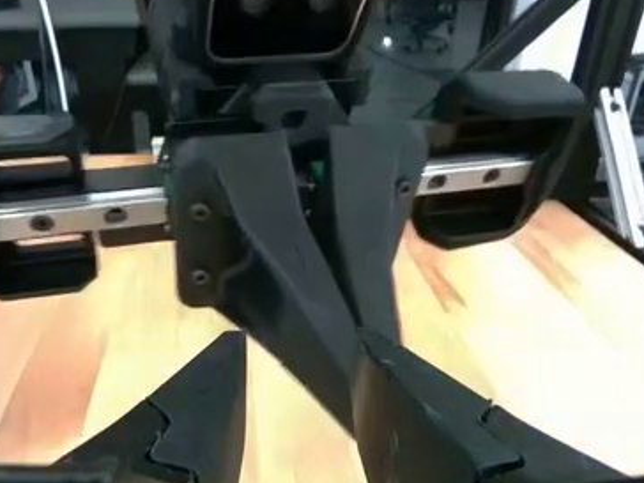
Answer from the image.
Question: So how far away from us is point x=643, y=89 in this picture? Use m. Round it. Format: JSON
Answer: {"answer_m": 3.18}

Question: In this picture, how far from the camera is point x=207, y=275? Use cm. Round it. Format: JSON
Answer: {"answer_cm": 17}

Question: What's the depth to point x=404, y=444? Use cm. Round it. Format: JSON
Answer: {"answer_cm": 8}

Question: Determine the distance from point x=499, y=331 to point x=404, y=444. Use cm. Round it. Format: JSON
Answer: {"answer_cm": 34}

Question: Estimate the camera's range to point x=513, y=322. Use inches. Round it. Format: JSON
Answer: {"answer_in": 16}

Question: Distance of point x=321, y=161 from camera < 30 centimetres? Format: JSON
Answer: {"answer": true}

